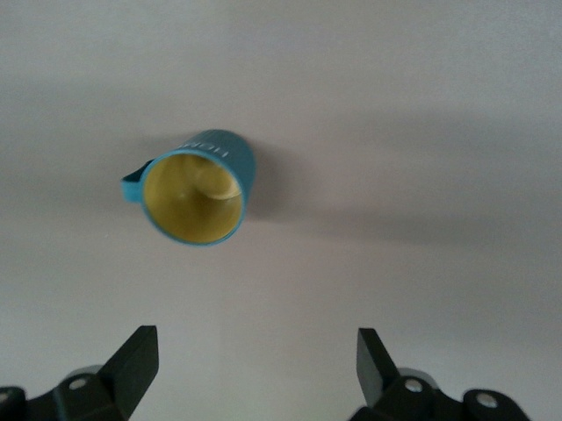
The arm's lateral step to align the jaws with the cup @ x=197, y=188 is 0.079 metres to the left.
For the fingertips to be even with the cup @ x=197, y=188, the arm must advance 0.207 metres.
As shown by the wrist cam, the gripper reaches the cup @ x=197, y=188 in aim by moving up.
